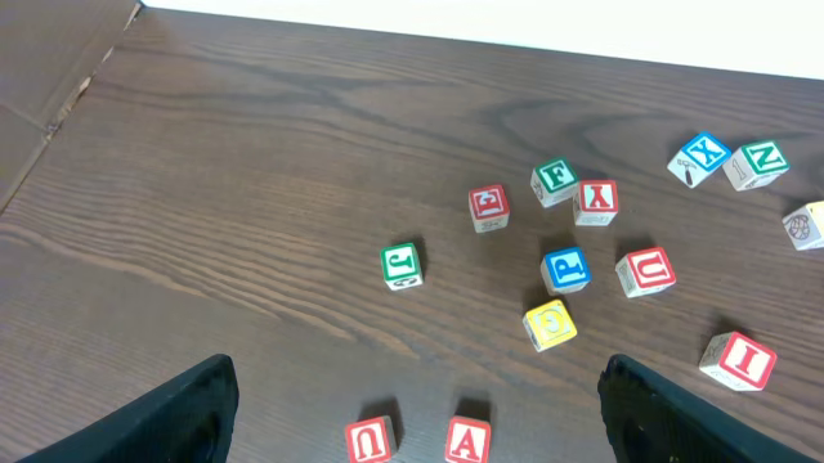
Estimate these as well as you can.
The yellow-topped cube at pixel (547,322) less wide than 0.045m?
yes
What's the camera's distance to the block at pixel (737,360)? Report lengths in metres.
Around 0.297m.
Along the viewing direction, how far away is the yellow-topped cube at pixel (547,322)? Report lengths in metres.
Estimated at 0.325m.
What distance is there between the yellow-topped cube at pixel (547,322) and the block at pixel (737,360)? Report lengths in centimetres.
The distance is about 13.3cm.
